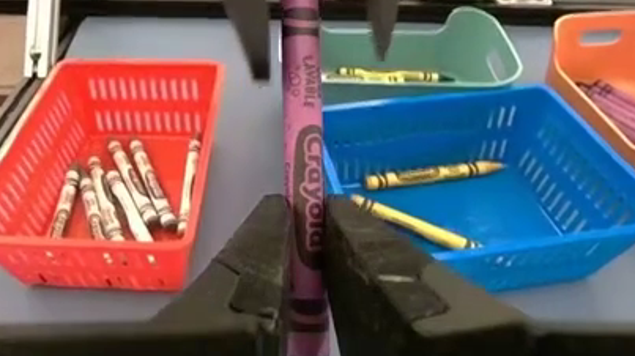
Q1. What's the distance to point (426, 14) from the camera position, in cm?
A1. 48.8 cm

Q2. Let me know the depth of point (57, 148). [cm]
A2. 30.5 cm

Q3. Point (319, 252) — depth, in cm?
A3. 10.3 cm

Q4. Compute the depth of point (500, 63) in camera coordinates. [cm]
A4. 35.8 cm

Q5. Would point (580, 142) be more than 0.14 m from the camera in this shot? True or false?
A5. True

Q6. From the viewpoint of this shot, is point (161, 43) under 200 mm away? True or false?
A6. False

